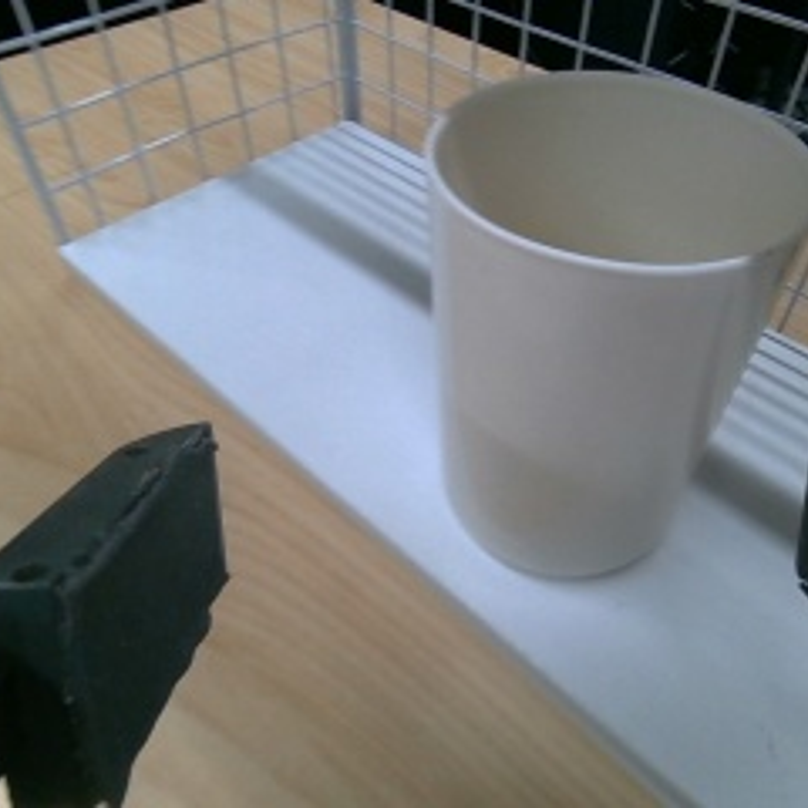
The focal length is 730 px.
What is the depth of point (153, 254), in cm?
28.5
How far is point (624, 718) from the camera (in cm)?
16.8
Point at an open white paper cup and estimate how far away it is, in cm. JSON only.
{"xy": [604, 338], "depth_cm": 12.4}
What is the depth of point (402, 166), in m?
0.328
